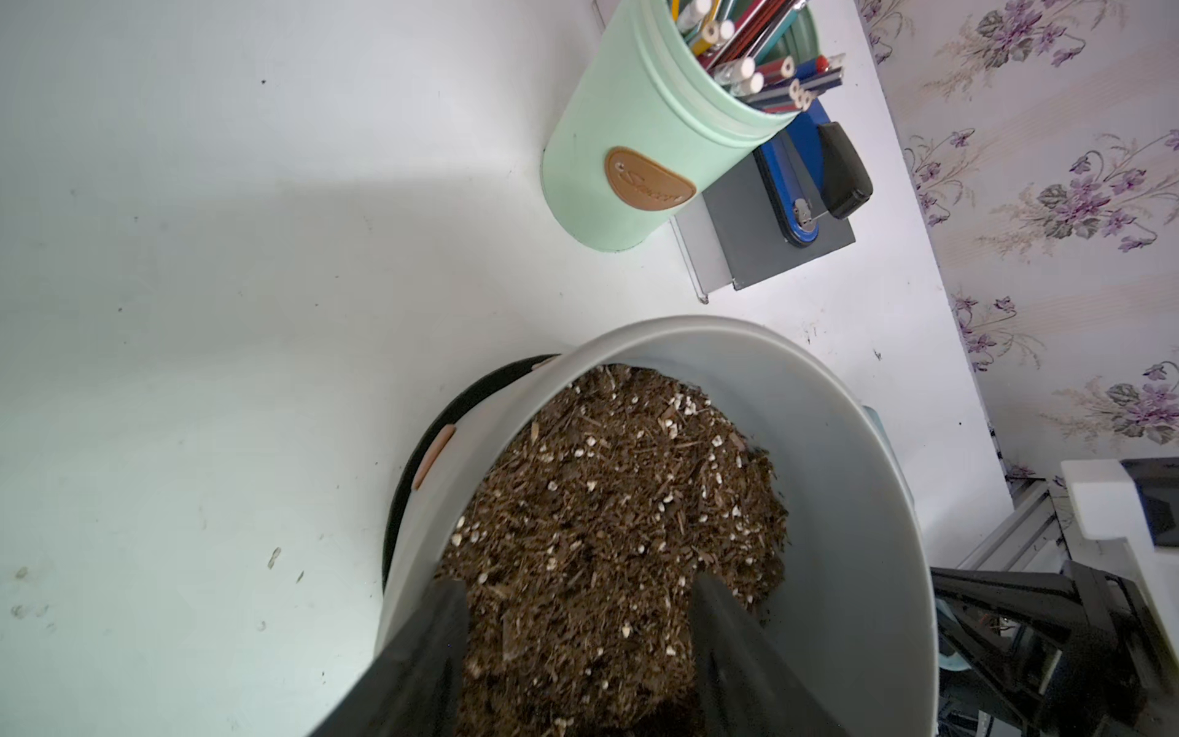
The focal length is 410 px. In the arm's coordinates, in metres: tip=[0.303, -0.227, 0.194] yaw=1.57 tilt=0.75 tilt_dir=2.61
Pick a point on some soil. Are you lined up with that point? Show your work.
Soil: pixel (624, 497)
Going straight down, the gripper lands at: (493, 524)
Gap right in the image ~ 0.060 m
Gap up in the image ~ 0.008 m
Image right, in the arm's axes = (cos(yaw), sin(yaw)) = (cos(1.57), sin(1.57)) = (0.001, 1.000)
Image up, in the arm's axes = (-sin(yaw), cos(yaw)) = (-1.000, 0.001)
Move = gap right * image right + gap up * image up = 0.060 * (0.001, 1.000) + 0.008 * (-1.000, 0.001) = (-0.008, 0.060) m
Target = tip + move = (0.303, -0.227) + (-0.008, 0.060) = (0.295, -0.167) m
Distance to move = sqrt((-0.008)**2 + 0.060**2) = 0.061 m
Lined up (within 0.02 m)? 0.061 >= 0.02, so no
